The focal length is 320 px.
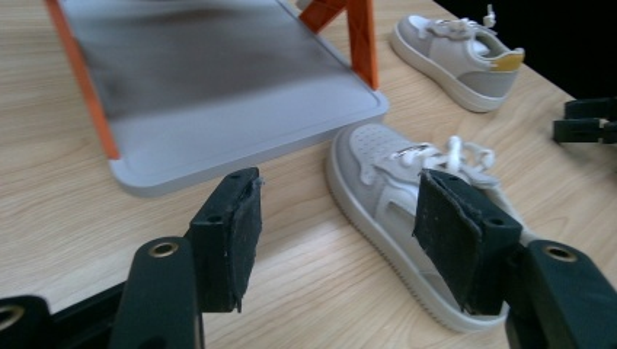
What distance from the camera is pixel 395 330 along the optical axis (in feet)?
0.616

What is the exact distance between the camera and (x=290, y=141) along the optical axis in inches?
9.91

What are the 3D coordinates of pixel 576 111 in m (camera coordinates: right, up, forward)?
(0.315, 0.075, 0.367)

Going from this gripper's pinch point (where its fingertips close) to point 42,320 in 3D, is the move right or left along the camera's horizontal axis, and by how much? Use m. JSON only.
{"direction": "left", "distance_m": 0.054}

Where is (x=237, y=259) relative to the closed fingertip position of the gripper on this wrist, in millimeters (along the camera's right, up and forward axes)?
(-26, -12, -40)

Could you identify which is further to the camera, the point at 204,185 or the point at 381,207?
the point at 204,185

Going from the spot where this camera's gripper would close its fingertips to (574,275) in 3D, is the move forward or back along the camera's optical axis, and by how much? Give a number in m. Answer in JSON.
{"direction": "back", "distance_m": 0.056}

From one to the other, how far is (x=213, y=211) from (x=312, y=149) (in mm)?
197

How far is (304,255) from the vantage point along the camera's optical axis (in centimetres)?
20.5

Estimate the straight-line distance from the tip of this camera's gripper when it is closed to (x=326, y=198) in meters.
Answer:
0.124

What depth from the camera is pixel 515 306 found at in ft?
0.216

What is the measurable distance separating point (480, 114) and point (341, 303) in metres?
0.282

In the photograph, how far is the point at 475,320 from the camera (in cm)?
18.6

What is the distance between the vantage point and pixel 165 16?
0.323 m

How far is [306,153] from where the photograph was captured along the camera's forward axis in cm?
26.0

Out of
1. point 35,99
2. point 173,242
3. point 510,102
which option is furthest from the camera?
point 510,102

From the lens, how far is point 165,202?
0.207 metres

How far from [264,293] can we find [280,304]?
0.038ft

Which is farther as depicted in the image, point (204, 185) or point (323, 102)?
point (323, 102)

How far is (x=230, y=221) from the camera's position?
0.233 feet

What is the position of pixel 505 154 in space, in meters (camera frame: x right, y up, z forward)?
(0.199, 0.020, 0.318)

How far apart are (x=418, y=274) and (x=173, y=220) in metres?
0.157

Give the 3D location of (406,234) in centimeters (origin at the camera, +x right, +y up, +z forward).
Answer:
(6.0, -3.7, 19.3)

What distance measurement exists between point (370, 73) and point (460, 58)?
0.346 ft

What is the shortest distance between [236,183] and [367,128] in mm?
168

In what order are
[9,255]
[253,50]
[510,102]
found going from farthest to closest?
[510,102] > [253,50] > [9,255]

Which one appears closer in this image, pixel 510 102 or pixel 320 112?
pixel 320 112
